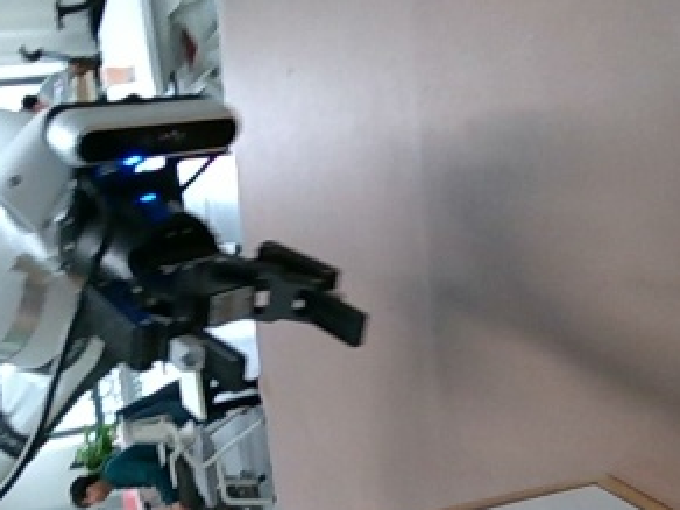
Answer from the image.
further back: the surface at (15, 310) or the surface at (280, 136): the surface at (280, 136)
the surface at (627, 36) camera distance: 46.8 centimeters
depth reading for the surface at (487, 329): 65.7 centimeters
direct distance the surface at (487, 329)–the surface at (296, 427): 69.3 centimeters
